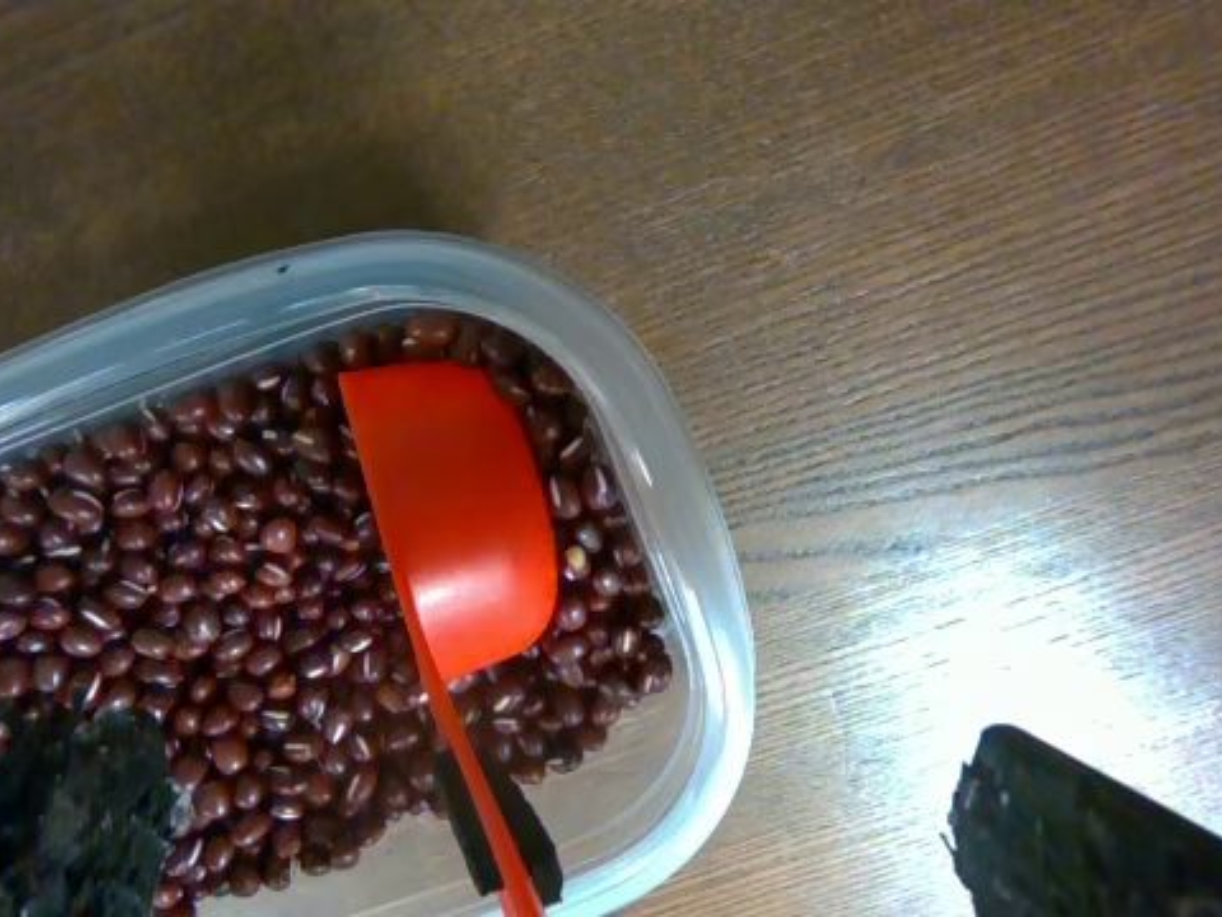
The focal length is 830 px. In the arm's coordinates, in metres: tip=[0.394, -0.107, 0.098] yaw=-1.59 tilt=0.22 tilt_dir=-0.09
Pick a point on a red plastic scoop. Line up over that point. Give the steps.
Red plastic scoop: at (456, 492)
Where the gripper would land: (571, 584)
Offset right in the image: about -0.019 m
Offset up in the image: about 0.019 m
Image right, in the arm's axes = (cos(yaw), sin(yaw)) = (cos(-1.59), sin(-1.59)) = (-0.019, -1.000)
Image up, in the arm's axes = (-sin(yaw), cos(yaw)) = (1.000, -0.019)
Move = offset right * image right + offset up * image up = -0.019 * (-0.019, -1.000) + 0.019 * (1.000, -0.019) = (0.019, 0.019) m
Target = tip + move = (0.394, -0.107) + (0.019, 0.019) = (0.413, -0.088) m
Length of the move = sqrt(0.019^2 + 0.019^2) = 0.027 m
Lined up before the move (within 0.02 m)? 0.027 >= 0.02, so no
